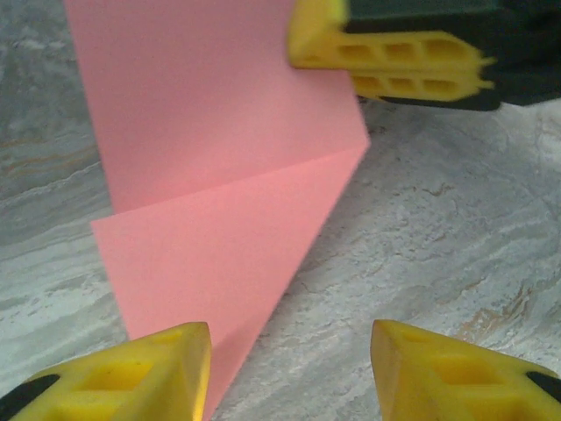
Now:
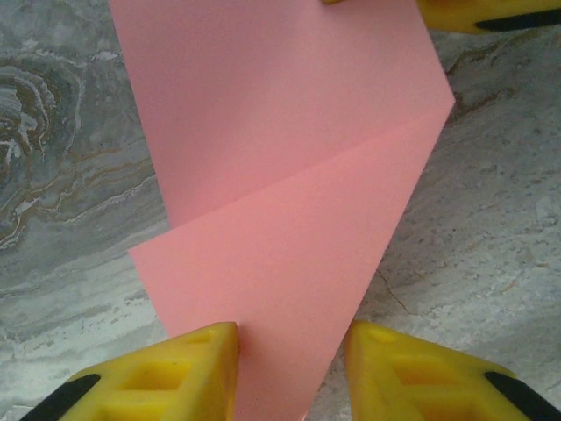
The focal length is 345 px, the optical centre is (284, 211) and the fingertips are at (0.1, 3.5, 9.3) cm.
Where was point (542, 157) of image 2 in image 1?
[400, 177]
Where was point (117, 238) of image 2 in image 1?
[38, 229]
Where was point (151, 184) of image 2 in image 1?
[80, 178]
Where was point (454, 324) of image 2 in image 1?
[341, 299]
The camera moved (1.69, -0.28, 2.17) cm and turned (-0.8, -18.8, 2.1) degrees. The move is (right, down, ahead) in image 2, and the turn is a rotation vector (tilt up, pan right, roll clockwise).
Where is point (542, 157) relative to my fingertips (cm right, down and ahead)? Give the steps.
Same point in image 1: (400, 177)
Lens distortion: small
Corrected for the turn = (400, 177) rotated by (0.8, 18.8, -2.1) degrees = (546, 158)
Parallax in x = 546 - 542 = 4 px, too small to triangulate
Depth: about 11.0 cm
Right of the camera = (x - centre x) * depth / focal length = (542 - 284) * 11.0 / 345 = 8.2 cm
Down from the camera = (y - centre y) * depth / focal length = (157 - 211) * 11.0 / 345 = -1.7 cm
Offset = (right, down, depth) - fingertips = (8.2, -1.7, 11.0) - (0.1, 3.5, 9.3) = (8.1, -5.2, 1.7) cm
Would closing now pinch that exact spot? no
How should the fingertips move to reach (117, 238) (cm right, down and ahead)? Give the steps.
Same point in image 1: (38, 229)
Lens distortion: small
Corrected for the turn = (38, 229) rotated by (0.8, 18.8, -2.1) degrees = (181, 228)
Parallax in x = 181 - 117 = 64 px
Pixels from centre = 181 - 284 = -103 px
Depth = (focal length * move right - pixels from centre * move ahead) / parallax = (345 * 1.69 - (-103) * 2.17) / 64 = (583.05 - (-223.51)) / 64 = 806.56 / 64 = 12.6 cm
Right of the camera = (x - centre x) * depth / focal length = (117 - 284) * 12.6 / 345 = -6.1 cm
Down from the camera = (y - centre y) * depth / focal length = (238 - 211) * 12.6 / 345 = 1.0 cm
Offset = (right, down, depth) - fingertips = (-6.1, 1.0, 12.6) - (0.1, 3.5, 9.3) = (-6.2, -2.5, 3.3) cm
Would closing now pinch that exact spot? no
